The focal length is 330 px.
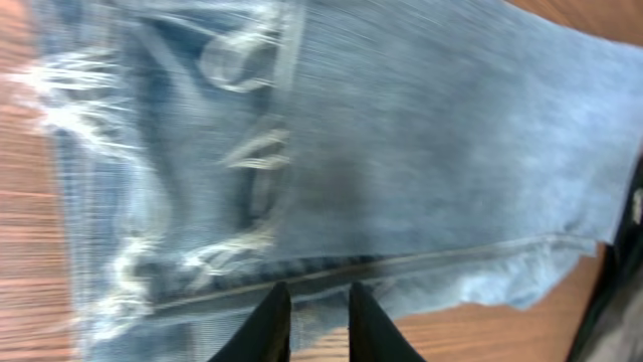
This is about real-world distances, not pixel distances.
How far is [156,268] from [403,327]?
0.623 feet

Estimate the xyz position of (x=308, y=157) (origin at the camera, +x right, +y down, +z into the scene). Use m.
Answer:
(-0.007, -0.013, 0.175)

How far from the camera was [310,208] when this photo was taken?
183 mm

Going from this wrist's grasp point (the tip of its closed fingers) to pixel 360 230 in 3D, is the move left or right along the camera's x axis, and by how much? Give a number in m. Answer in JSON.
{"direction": "right", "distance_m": 0.025}

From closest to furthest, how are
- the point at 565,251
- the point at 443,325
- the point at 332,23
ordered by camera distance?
the point at 332,23, the point at 443,325, the point at 565,251

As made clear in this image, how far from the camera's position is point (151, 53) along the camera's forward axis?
12.9cm

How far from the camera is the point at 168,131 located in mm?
138

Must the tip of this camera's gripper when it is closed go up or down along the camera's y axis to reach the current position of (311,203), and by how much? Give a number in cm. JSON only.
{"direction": "up", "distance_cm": 2.2}

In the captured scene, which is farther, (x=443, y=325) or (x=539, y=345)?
(x=539, y=345)

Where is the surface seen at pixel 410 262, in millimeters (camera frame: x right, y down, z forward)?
(64, 59, 237)

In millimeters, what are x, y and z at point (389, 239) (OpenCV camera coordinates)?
(45, 39, 221)

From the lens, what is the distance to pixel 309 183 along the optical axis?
0.179m

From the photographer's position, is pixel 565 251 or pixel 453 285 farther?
pixel 565 251

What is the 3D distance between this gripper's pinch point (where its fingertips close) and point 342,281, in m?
0.115

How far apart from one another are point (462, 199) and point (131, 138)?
22.6 centimetres

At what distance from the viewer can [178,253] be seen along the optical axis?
150mm

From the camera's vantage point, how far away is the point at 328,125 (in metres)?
0.177

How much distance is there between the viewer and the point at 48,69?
0.115 meters

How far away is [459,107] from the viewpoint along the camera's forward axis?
8.91 inches

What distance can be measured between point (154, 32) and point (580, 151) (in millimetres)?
387

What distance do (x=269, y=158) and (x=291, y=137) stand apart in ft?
0.052

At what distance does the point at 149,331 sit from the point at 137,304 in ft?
0.051

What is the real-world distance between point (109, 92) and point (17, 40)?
0.097 ft

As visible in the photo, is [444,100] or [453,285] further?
[453,285]

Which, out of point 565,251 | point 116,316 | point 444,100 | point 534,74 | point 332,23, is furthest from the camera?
point 565,251

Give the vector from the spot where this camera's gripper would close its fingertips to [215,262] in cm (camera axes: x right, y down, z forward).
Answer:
(-5.1, 0.6, 6.5)

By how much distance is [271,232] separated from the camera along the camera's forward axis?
17.3cm
